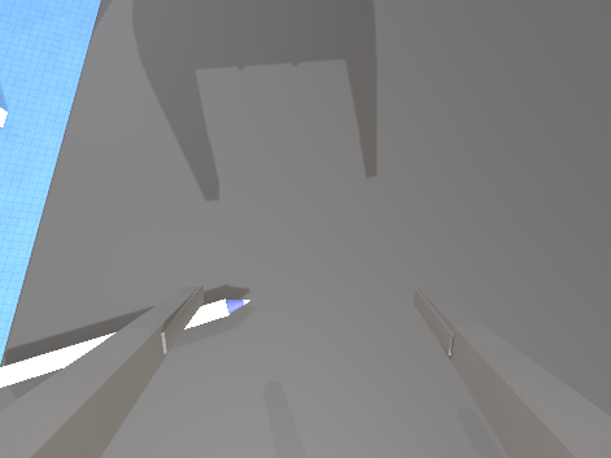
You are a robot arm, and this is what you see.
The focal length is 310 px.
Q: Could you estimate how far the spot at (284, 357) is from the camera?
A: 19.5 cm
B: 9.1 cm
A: A: 19.5 cm
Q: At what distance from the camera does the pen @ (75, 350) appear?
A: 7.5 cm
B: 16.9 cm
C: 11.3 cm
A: B: 16.9 cm
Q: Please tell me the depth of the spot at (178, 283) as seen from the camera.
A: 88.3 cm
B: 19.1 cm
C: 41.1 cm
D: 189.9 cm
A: B: 19.1 cm
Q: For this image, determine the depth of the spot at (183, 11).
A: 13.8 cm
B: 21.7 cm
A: B: 21.7 cm
